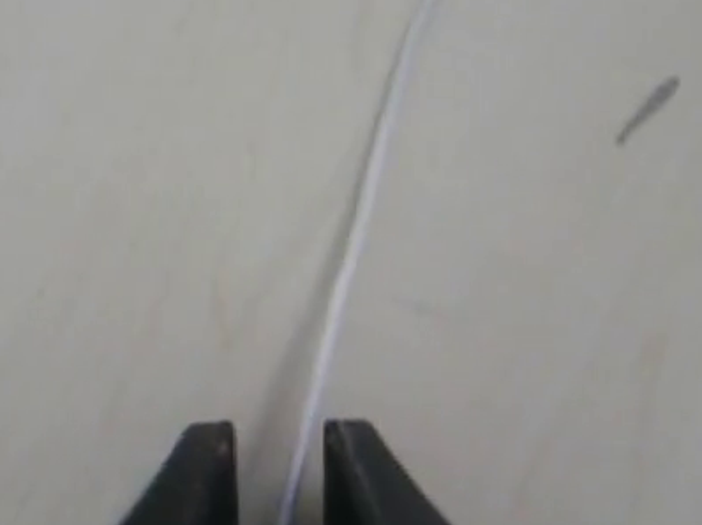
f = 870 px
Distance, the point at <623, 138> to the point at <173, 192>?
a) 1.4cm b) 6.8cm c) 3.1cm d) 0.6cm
b
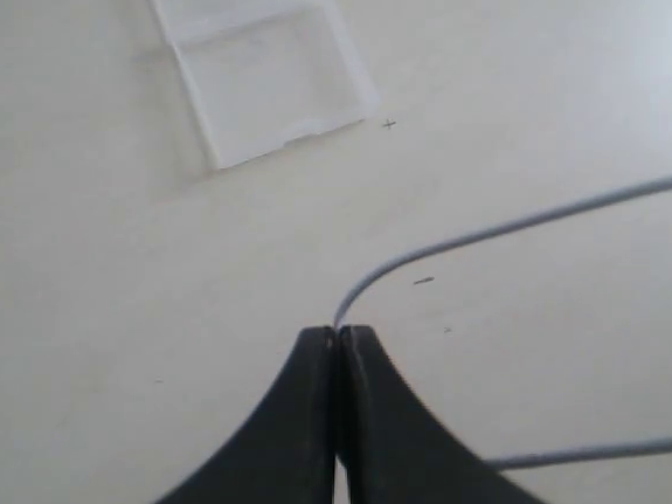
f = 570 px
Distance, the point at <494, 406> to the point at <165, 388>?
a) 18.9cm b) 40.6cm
a
